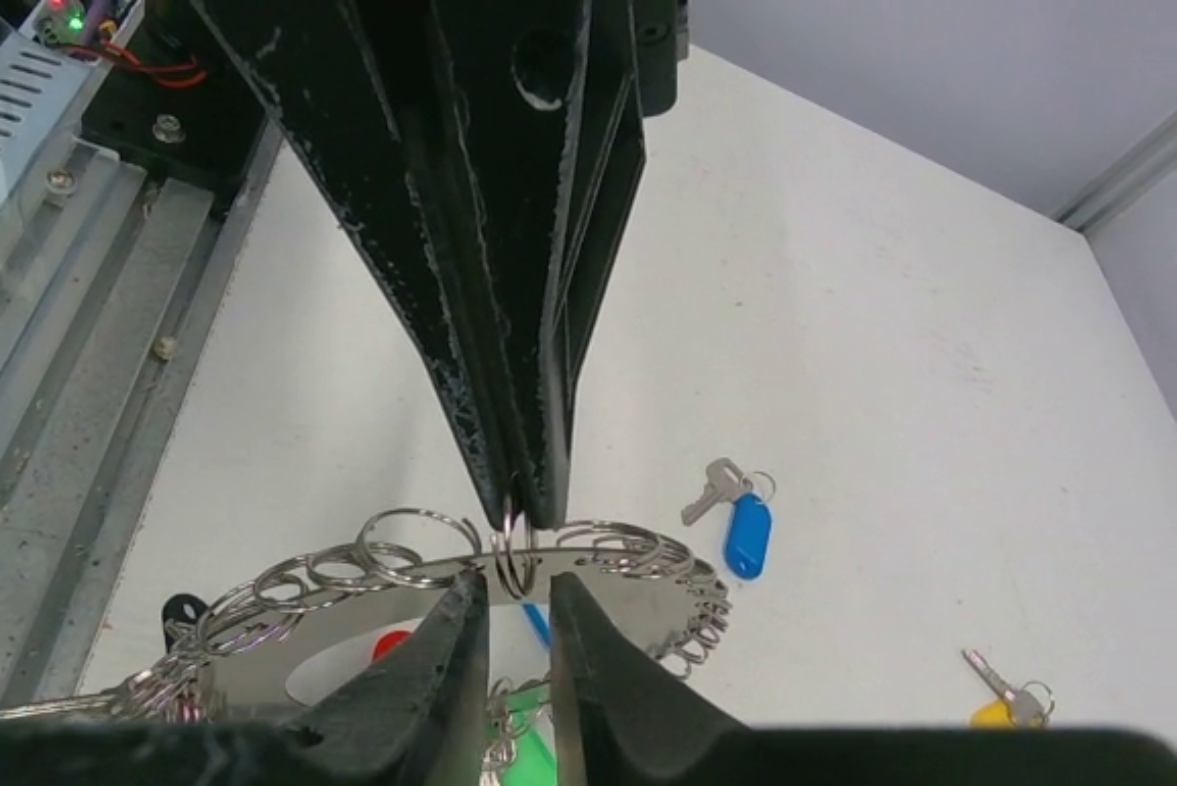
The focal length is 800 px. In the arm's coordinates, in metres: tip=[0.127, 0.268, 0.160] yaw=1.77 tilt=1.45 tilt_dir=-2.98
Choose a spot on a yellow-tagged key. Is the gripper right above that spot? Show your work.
Yellow-tagged key: at (1002, 707)
Going straight down, the gripper lands at: (358, 767)
Error right in the picture: about 0.317 m
Error up in the picture: about 0.058 m
Picture right, in the arm's axes = (cos(yaw), sin(yaw)) = (cos(1.77), sin(1.77)) = (-0.198, 0.980)
Picture up, in the arm's axes = (-sin(yaw), cos(yaw)) = (-0.980, -0.198)
Move = error right * picture right + error up * picture up = 0.317 * (-0.198, 0.980) + 0.058 * (-0.980, -0.198) = (-0.120, 0.299) m
Target = tip + move = (0.127, 0.268) + (-0.120, 0.299) = (0.007, 0.567) m
Length of the move = sqrt((-0.120)^2 + 0.299^2) = 0.322 m
Lined up (within 0.02 m)? 0.322 >= 0.02, so no
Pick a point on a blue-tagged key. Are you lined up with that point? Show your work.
Blue-tagged key: at (745, 531)
Going straight down, the gripper lands at: (358, 767)
Error right in the picture: about 0.169 m
Error up in the picture: about 0.124 m
Picture right, in the arm's axes = (cos(yaw), sin(yaw)) = (cos(1.77), sin(1.77)) = (-0.198, 0.980)
Picture up, in the arm's axes = (-sin(yaw), cos(yaw)) = (-0.980, -0.198)
Move = error right * picture right + error up * picture up = 0.169 * (-0.198, 0.980) + 0.124 * (-0.980, -0.198) = (-0.155, 0.141) m
Target = tip + move = (0.127, 0.268) + (-0.155, 0.141) = (-0.028, 0.409) m
Length of the move = sqrt((-0.155)^2 + 0.141^2) = 0.210 m
Lined up (within 0.02 m)? 0.210 >= 0.02, so no
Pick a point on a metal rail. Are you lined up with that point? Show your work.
Metal rail: at (35, 309)
Going straight down, the gripper lands at: (358, 767)
Error right in the picture: about -0.146 m
Error up in the picture: about 0.159 m
Picture right, in the arm's axes = (cos(yaw), sin(yaw)) = (cos(1.77), sin(1.77)) = (-0.198, 0.980)
Picture up, in the arm's axes = (-sin(yaw), cos(yaw)) = (-0.980, -0.198)
Move = error right * picture right + error up * picture up = -0.146 * (-0.198, 0.980) + 0.159 * (-0.980, -0.198) = (-0.127, -0.175) m
Target = tip + move = (0.127, 0.268) + (-0.127, -0.175) = (0.000, 0.093) m
Length of the move = sqrt((-0.127)^2 + (-0.175)^2) = 0.216 m
Lined up (within 0.02 m)? 0.216 >= 0.02, so no
